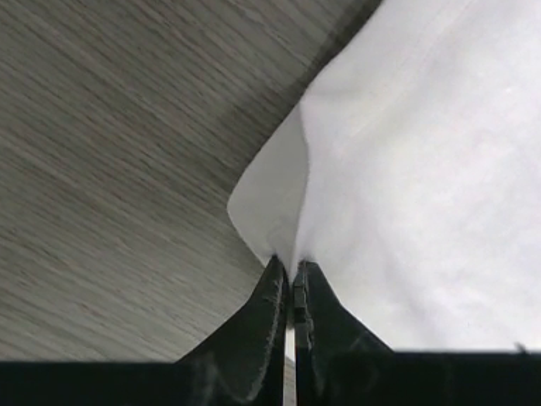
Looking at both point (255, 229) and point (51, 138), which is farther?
point (255, 229)

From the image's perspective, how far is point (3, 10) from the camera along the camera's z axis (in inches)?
5.45

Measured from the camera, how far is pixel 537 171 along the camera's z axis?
190mm

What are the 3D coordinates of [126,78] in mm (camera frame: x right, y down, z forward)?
(-38, -33, 150)

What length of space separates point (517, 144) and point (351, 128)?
0.205 feet

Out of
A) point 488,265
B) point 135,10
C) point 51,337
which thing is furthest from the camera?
point 488,265

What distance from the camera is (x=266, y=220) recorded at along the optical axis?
17.1 centimetres

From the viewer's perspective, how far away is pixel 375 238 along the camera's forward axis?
0.183 meters

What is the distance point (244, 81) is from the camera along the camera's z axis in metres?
0.157

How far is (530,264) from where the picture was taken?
0.667 ft

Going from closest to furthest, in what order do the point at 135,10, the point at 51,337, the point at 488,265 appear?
the point at 135,10 → the point at 51,337 → the point at 488,265

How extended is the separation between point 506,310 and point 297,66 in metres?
0.126

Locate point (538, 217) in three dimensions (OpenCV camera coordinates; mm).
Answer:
(99, 5, 197)

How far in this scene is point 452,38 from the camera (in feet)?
0.547

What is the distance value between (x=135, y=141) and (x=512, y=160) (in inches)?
4.90

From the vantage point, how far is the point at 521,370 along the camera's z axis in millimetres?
33

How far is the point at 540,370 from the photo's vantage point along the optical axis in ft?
0.108

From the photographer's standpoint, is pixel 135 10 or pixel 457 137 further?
pixel 457 137

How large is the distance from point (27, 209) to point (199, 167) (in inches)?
1.89

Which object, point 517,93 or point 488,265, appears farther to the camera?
point 488,265

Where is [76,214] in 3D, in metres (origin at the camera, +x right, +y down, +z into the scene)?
(-0.054, 0.003, 0.159)

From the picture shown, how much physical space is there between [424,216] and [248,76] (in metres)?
0.076

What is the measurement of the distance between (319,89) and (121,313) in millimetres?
90
